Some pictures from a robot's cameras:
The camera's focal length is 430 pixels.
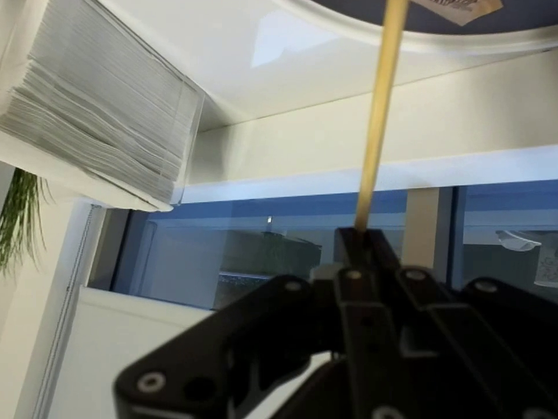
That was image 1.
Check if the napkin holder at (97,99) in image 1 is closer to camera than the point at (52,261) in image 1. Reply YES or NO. YES
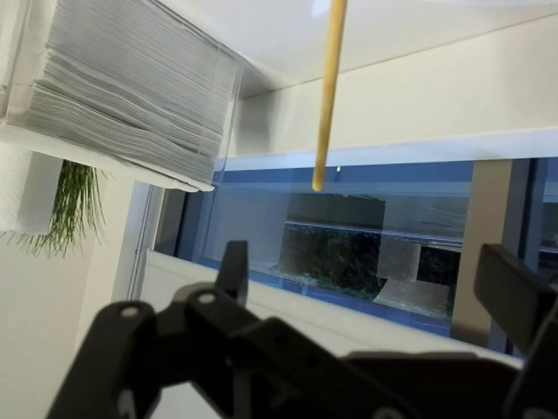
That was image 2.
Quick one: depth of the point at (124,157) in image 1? 51.7cm
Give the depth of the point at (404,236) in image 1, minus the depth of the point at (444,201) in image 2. -18.7cm
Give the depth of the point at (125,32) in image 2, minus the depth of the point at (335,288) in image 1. 32.9cm
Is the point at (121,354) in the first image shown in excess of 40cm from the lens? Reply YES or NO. YES
